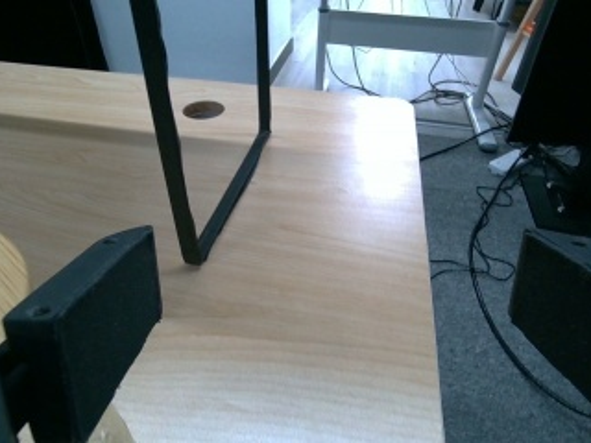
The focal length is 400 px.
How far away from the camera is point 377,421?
0.699 feet

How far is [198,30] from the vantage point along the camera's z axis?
1.727 m

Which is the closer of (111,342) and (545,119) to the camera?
(111,342)

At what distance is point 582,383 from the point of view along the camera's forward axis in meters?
0.075

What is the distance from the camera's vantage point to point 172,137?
22.6 centimetres

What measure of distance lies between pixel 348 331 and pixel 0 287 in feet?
0.780

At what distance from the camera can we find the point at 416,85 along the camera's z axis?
208.1 centimetres

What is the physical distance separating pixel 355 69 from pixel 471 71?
0.665 m

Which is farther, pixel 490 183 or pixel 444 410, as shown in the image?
pixel 490 183

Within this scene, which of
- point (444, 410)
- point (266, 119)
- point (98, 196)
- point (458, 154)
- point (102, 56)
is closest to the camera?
point (98, 196)

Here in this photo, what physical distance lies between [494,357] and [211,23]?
5.296 ft

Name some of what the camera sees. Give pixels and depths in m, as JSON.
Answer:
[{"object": "grey carpet", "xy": [501, 388], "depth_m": 0.865}]

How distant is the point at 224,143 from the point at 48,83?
11.46 inches

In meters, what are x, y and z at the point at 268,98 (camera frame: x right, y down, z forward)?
(-0.028, -0.127, 0.415)

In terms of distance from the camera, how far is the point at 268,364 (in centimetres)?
23.6

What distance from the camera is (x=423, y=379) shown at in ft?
0.759

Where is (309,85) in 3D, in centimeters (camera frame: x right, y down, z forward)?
(7.2, -70.1, 207.0)

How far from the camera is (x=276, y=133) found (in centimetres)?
44.0
